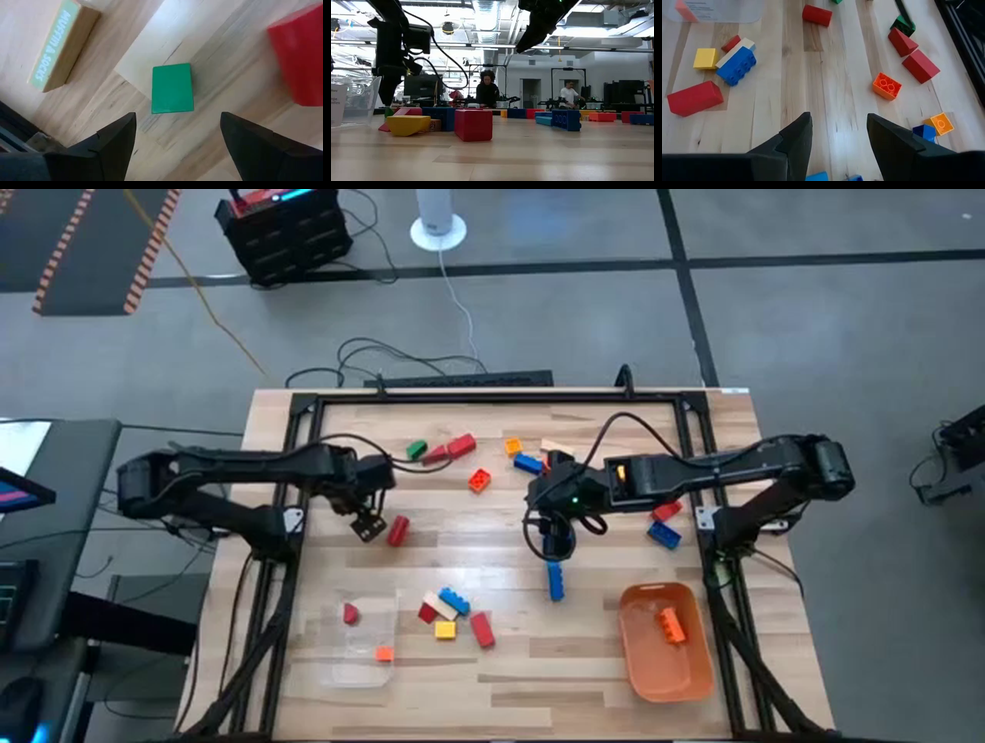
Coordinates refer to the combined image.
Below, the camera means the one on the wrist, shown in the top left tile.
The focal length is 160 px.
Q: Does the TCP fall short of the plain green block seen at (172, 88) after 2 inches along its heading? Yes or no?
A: no
